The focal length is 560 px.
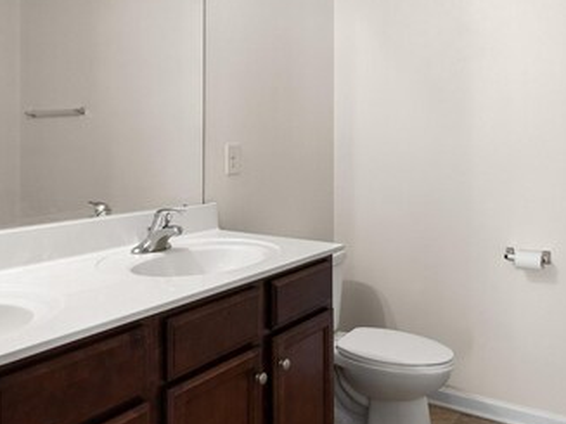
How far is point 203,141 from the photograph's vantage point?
202cm

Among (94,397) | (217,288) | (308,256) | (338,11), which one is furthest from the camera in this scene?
(338,11)

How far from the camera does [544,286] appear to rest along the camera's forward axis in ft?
7.57

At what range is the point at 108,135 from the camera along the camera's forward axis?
68.5 inches

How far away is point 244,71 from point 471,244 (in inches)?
48.1

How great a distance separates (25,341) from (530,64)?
2081 millimetres

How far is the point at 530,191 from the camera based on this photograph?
2.29m

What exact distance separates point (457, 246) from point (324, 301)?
3.25ft

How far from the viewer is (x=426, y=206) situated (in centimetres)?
256

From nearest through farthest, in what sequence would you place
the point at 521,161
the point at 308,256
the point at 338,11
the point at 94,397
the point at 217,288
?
the point at 94,397
the point at 217,288
the point at 308,256
the point at 521,161
the point at 338,11

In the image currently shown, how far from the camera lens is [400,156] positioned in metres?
2.59

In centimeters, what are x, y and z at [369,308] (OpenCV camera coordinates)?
(42, 46, 279)

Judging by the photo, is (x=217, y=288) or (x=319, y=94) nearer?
(x=217, y=288)

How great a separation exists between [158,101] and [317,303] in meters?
0.85

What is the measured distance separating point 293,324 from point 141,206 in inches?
25.0

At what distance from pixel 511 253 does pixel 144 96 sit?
1.57m

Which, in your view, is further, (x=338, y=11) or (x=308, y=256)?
(x=338, y=11)

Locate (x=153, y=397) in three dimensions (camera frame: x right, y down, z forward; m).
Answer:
(-0.26, 0.37, 1.21)

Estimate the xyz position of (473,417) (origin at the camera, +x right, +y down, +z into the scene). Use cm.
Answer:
(82, 87, 250)

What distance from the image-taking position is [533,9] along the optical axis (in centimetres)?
219

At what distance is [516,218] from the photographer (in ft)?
7.66

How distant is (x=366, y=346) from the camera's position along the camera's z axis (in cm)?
218

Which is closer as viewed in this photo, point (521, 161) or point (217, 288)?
point (217, 288)
